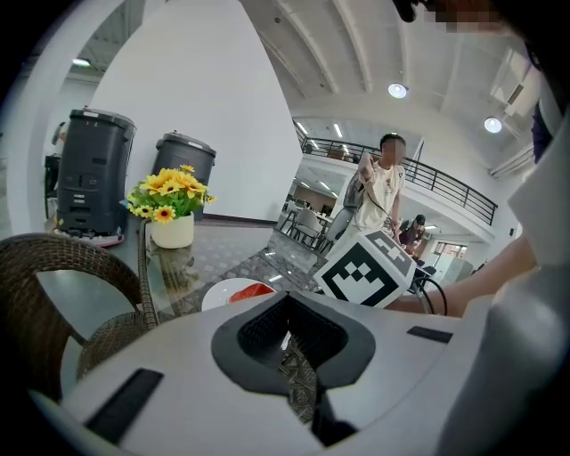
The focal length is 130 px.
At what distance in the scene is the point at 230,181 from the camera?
2.09m

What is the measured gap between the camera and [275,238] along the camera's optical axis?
0.64 meters

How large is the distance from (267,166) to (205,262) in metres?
2.65

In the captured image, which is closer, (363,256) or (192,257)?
(363,256)

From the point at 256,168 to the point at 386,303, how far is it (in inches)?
104.38

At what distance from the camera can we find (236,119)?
1.63 m

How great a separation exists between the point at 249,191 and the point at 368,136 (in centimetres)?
513.8

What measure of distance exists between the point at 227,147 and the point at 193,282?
2156 mm

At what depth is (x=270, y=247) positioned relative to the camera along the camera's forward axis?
52.0cm

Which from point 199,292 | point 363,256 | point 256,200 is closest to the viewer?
point 363,256

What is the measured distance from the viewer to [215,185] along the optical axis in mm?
1911

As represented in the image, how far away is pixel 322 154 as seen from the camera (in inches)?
194.04

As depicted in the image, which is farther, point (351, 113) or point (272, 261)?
point (351, 113)

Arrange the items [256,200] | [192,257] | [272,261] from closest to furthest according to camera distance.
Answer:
[192,257], [272,261], [256,200]

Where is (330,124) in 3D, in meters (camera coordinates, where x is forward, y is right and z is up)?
(4.660, 1.856, 4.289)

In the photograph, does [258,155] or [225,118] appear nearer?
[225,118]

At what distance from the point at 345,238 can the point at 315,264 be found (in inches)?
23.20

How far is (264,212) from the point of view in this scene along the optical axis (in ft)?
10.28

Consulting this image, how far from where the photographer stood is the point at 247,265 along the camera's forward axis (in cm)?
34.2

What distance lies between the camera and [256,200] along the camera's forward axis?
2.76 m

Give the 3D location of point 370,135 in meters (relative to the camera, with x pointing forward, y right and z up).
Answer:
(4.119, 3.284, 3.539)

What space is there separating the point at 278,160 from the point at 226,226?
2.62 m

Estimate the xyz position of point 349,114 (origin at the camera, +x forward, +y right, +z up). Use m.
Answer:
(3.957, 2.411, 4.296)
